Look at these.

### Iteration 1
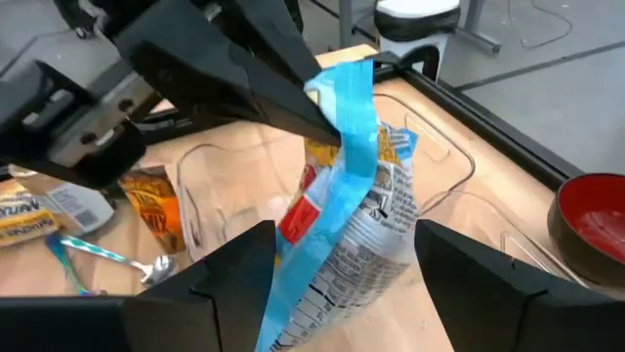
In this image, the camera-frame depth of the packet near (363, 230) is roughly 11 cm.
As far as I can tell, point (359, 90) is 11 cm from the camera.
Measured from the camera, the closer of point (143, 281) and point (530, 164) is point (143, 281).

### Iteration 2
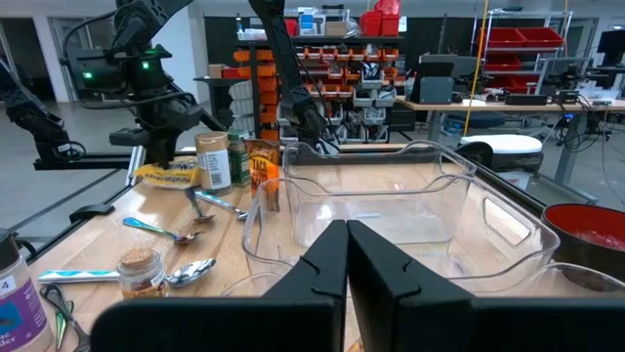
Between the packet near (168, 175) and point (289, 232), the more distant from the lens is the packet near (168, 175).

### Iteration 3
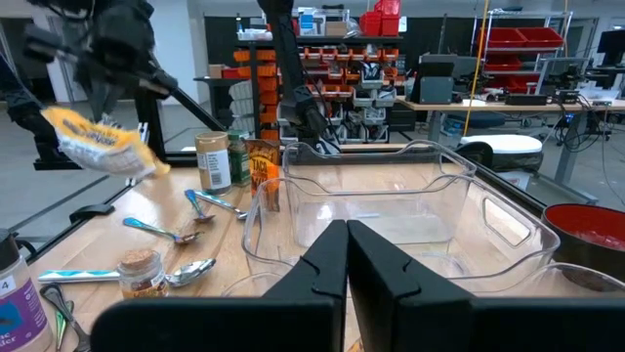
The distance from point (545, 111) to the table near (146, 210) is 261 cm.
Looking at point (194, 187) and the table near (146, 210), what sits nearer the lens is the table near (146, 210).
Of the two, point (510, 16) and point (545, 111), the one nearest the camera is point (545, 111).

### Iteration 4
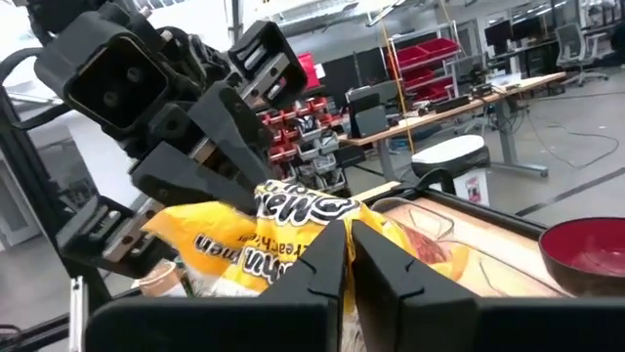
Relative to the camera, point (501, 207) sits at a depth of 232 cm.
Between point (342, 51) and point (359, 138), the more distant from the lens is point (342, 51).
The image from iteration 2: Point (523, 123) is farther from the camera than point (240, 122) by 97 cm.

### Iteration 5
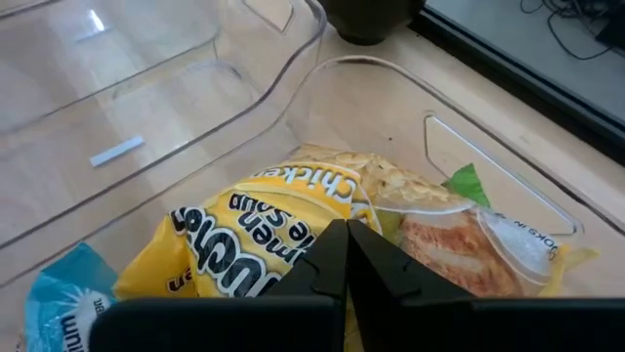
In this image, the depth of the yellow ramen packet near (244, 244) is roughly 10 cm.
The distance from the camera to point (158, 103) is 23 cm.
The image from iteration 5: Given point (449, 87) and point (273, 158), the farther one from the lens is point (449, 87).

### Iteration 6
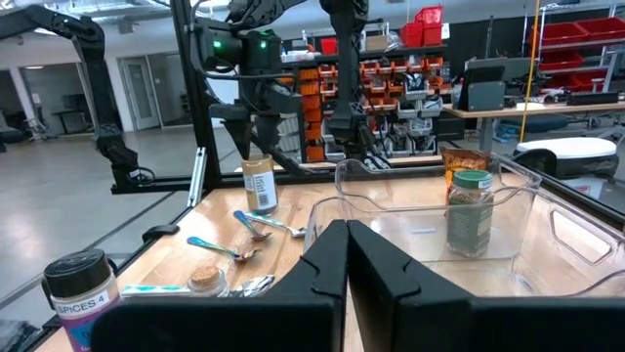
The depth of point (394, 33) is 216 cm.
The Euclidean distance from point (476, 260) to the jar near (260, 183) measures 38 cm.
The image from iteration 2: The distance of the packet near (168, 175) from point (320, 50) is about 192 cm.
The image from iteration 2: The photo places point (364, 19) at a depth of 218 cm.
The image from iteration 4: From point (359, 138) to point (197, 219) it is 227 cm.
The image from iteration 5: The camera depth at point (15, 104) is 23 cm.
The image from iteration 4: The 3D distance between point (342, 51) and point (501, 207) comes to 356 cm.
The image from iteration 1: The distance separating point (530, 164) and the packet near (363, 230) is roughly 39 cm.
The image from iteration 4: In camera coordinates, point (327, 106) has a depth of 237 cm.
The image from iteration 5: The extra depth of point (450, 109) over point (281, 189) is 13 cm.
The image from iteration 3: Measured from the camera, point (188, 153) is 79 cm away.
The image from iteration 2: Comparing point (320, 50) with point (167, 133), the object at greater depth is point (320, 50).
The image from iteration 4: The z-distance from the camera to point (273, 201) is 13 cm.
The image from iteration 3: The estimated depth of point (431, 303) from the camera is 5 cm.
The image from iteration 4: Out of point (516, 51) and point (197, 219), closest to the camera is point (197, 219).
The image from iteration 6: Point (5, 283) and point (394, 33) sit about 295 cm from each other.
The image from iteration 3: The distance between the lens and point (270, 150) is 51 cm.
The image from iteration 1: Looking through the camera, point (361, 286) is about 11 cm away.
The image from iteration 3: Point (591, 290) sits 34 cm from the camera.
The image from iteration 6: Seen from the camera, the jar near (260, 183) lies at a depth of 59 cm.
